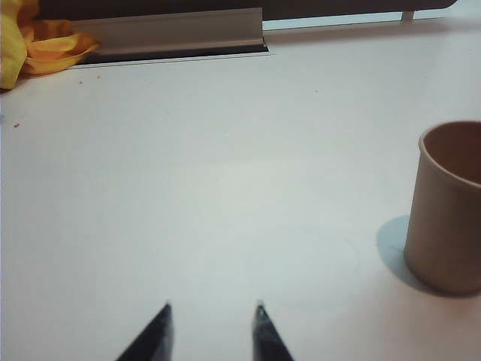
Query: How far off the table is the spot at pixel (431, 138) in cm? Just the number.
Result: 8.9
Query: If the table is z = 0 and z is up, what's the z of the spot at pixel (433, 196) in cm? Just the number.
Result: 7.1
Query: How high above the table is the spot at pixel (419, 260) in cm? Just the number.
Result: 1.7
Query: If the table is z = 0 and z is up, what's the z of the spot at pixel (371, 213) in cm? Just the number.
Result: 0.0
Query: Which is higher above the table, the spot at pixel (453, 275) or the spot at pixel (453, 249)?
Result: spot at pixel (453, 249)
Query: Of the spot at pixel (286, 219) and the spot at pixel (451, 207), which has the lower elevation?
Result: spot at pixel (286, 219)
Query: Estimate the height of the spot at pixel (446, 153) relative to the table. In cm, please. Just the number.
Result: 7.6
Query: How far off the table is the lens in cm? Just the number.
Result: 20.4
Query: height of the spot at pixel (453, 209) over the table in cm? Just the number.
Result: 7.2
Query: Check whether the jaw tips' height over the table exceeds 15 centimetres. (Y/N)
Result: N
